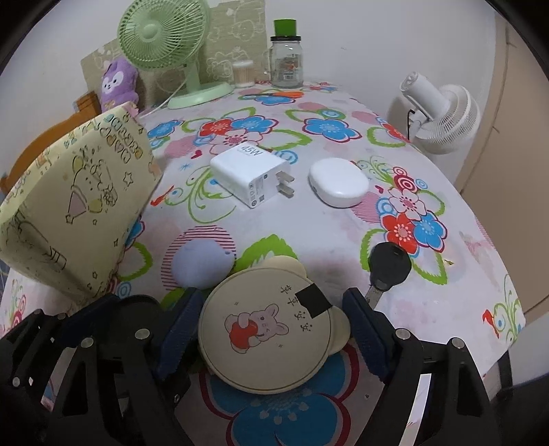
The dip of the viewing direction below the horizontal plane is 49 deg.
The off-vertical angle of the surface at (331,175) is 86 deg.
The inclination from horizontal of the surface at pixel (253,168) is 1 deg.
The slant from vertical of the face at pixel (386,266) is 82 deg.
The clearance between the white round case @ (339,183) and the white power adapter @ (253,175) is 14mm.
